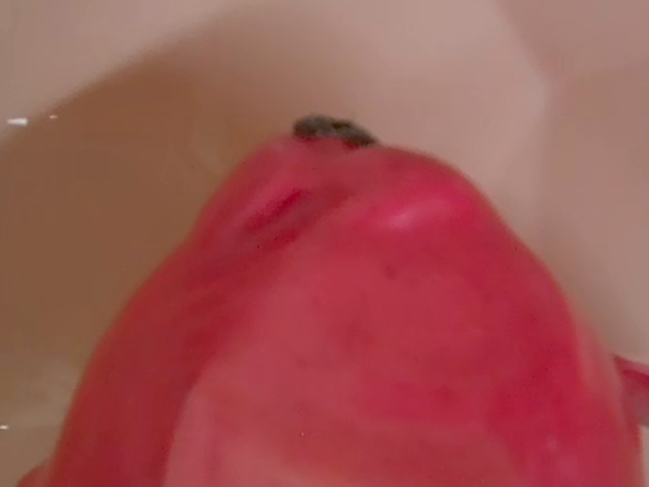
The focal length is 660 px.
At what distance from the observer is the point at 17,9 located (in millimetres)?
102

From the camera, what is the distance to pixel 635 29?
0.104 m

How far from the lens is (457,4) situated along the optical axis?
110 mm

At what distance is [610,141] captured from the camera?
11.5 cm

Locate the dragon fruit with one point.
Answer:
(354, 454)

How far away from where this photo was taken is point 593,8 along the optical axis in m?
0.104

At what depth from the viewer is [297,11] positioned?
0.110 meters
